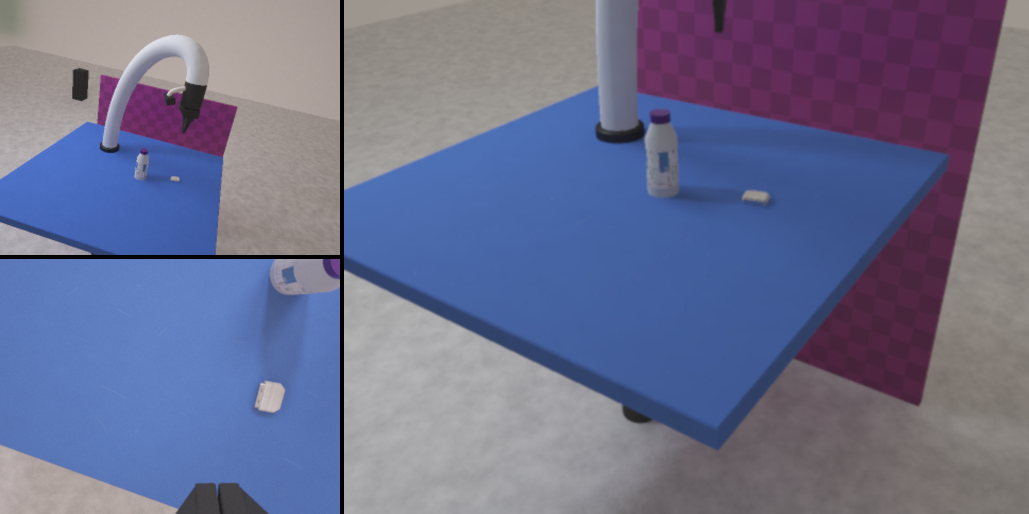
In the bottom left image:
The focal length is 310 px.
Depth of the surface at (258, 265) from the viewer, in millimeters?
approximately 346 mm
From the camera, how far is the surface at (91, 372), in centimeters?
approximately 38.1 cm
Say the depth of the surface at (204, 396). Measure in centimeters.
approximately 38.6 cm
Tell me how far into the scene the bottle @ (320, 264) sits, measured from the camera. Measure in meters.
approximately 0.244 m
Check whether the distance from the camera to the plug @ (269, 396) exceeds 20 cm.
yes
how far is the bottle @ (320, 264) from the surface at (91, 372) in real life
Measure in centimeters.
approximately 26.5 cm
